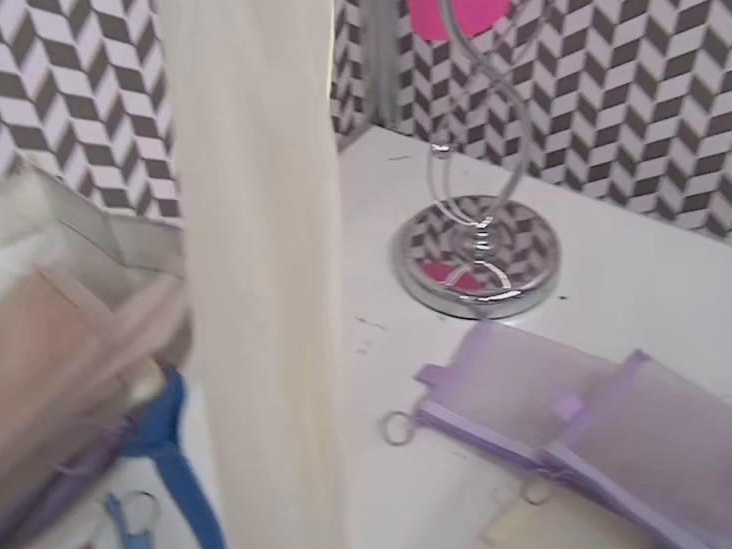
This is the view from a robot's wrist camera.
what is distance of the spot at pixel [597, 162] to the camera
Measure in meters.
0.730 meters

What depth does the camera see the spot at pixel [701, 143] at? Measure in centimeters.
66.6 centimeters

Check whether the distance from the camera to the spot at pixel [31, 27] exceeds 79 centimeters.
No

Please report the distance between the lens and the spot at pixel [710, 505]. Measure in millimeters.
422 millimeters

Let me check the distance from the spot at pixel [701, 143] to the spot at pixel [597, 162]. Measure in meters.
0.094 meters

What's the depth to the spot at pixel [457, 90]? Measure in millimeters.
765 millimeters

